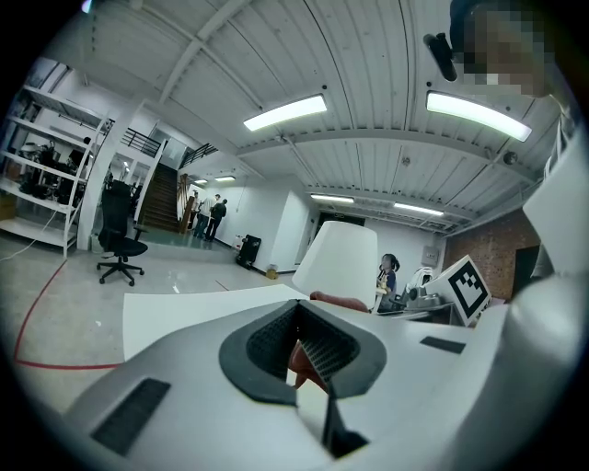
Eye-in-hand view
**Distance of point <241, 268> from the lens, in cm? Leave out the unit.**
342.5

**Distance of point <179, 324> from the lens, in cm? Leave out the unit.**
26.9

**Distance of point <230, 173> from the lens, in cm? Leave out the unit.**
431.7

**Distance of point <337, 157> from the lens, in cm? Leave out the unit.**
247.8

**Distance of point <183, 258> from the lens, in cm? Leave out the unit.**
253.5

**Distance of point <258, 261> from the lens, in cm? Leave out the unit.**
356.3

